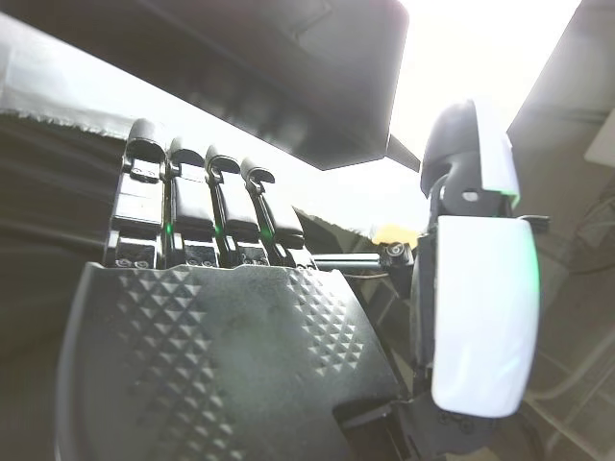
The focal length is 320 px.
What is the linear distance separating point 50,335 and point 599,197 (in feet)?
7.55

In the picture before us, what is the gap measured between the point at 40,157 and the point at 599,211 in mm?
2300

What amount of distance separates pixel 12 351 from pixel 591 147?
2381 mm

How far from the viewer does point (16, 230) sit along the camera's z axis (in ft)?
1.57

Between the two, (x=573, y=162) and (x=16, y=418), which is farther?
(x=573, y=162)

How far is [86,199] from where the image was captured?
57.5cm

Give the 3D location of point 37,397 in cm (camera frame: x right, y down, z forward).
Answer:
(-36.8, 19.0, 40.6)

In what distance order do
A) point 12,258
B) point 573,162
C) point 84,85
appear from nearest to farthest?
point 84,85 → point 12,258 → point 573,162

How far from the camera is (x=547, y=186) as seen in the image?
1.81m

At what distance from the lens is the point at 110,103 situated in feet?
1.12

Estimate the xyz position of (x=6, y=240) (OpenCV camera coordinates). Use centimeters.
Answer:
(-46.6, -1.9, 46.2)

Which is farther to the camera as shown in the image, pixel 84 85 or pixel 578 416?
pixel 578 416

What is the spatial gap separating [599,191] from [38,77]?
226.2 cm

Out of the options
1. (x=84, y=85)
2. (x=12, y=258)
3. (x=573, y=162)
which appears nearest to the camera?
(x=84, y=85)

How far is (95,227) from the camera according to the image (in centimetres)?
56.5

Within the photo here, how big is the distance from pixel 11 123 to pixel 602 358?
2.57m

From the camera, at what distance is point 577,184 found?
1.73m

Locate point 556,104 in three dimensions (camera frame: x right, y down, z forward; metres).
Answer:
(1.350, -0.843, 1.756)

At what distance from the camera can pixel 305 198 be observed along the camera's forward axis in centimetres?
49.0

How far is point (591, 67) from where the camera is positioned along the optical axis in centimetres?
166.8

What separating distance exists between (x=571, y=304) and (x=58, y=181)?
2.33 metres

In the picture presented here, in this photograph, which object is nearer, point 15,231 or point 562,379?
point 15,231

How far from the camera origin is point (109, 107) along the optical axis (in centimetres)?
34.2
